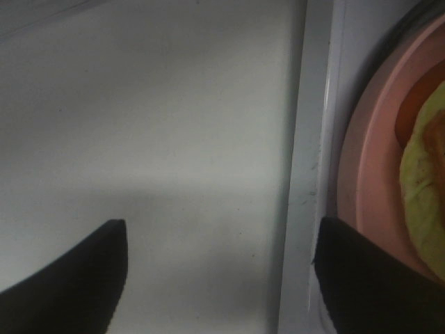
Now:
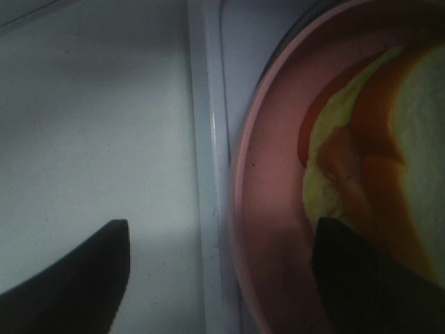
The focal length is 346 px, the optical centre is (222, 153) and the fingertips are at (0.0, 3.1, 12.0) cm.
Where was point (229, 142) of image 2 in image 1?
[336, 103]
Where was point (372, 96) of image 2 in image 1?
out of view
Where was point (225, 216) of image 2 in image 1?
[324, 169]
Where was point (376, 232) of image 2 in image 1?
out of view
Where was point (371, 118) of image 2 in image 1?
out of view
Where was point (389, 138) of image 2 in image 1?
out of view
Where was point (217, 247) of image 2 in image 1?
[313, 195]
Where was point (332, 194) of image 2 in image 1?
[425, 166]
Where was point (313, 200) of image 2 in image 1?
[408, 168]
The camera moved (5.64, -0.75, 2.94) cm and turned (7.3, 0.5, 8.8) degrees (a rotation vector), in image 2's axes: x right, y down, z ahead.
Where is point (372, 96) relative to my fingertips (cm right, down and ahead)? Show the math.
Same point in image 1: out of view, so can't triangulate
Depth: about 15.9 cm
Right of the camera = (x - centre x) * depth / focal length = (372 - 222) * 15.9 / 346 = 6.9 cm
Down from the camera = (y - centre y) * depth / focal length = (96 - 153) * 15.9 / 346 = -2.6 cm
Offset = (right, down, depth) - fingertips = (6.9, -2.6, 15.9) - (0.0, 3.1, 12.0) = (6.9, -5.7, 3.9) cm
Is that point where the fingertips would close? no
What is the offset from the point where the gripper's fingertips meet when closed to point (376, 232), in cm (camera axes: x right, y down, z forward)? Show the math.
Same point in image 1: out of view, so can't triangulate
Depth: about 15.7 cm
Right of the camera = (x - centre x) * depth / focal length = (376 - 222) * 15.7 / 346 = 7.0 cm
Down from the camera = (y - centre y) * depth / focal length = (232 - 153) * 15.7 / 346 = 3.6 cm
Offset = (right, down, depth) - fingertips = (7.0, 3.6, 15.7) - (0.0, 3.1, 12.0) = (7.0, 0.5, 3.7) cm
Is that point where the fingertips would close? no
